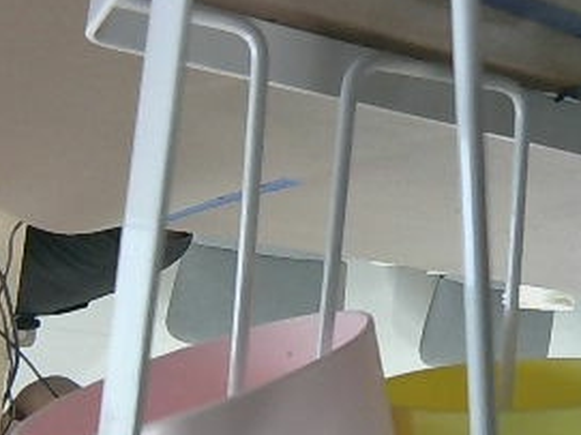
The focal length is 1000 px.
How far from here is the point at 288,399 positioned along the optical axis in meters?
0.181

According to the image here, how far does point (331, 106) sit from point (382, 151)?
5.1 centimetres

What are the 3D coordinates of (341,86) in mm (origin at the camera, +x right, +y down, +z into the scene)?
(11, -28, 214)

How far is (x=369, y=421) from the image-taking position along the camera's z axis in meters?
0.197

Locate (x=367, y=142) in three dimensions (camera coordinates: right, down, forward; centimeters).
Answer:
(2.6, -2.5, 33.1)

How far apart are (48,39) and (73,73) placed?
2.8 cm

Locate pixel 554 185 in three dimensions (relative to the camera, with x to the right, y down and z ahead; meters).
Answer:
(0.097, -0.012, 0.360)

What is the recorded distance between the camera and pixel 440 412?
0.693ft

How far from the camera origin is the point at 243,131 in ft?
1.107

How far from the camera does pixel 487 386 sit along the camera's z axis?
128mm

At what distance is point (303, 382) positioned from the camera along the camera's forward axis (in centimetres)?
18.2

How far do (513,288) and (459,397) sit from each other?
0.047m

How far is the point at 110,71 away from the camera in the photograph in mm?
284

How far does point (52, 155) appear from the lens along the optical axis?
40.6 centimetres

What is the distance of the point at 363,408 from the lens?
7.66 inches

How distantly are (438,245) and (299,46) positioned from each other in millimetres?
327
